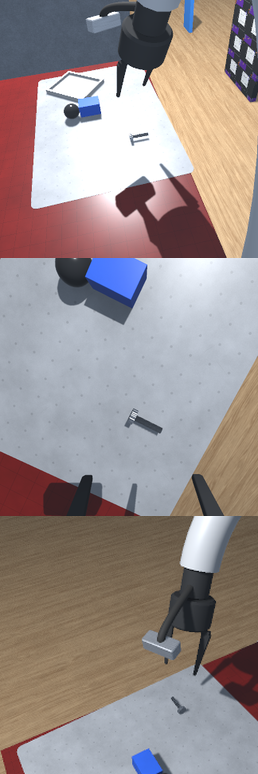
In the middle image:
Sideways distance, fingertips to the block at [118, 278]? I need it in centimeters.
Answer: left: 1.9 centimeters
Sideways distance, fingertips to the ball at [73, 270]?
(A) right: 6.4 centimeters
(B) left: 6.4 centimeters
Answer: (B)
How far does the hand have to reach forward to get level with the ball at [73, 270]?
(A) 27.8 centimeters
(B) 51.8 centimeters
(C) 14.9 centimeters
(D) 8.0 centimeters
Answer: (C)
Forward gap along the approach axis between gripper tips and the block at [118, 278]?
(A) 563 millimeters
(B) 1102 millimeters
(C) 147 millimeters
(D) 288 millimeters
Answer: (C)
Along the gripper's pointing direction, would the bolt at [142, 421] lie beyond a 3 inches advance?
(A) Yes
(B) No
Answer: (A)
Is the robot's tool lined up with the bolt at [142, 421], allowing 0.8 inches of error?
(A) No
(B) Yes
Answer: (A)
